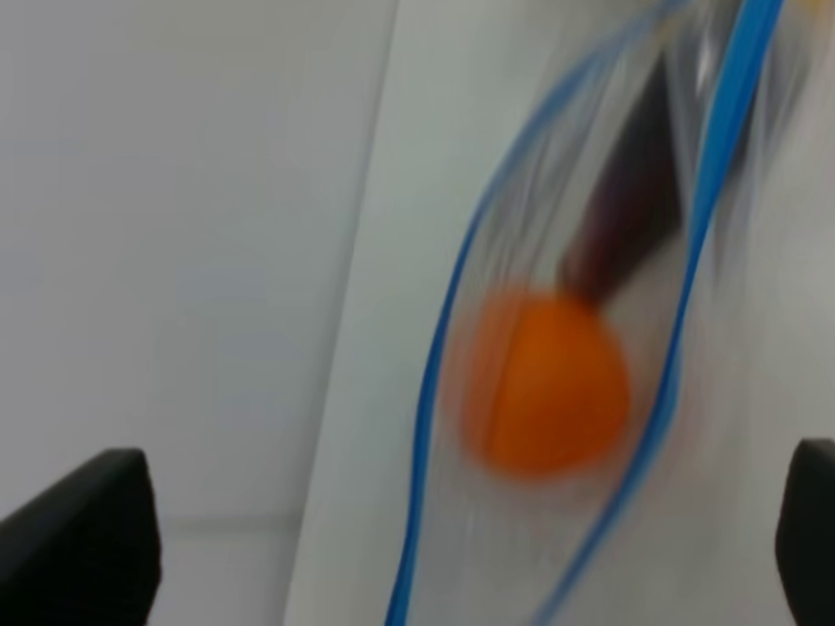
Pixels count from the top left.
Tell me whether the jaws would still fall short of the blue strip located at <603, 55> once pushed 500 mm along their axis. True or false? False.
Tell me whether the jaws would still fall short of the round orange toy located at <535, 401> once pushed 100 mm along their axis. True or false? True.
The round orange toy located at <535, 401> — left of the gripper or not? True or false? False.
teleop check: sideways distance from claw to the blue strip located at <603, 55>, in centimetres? That's 7 cm right.
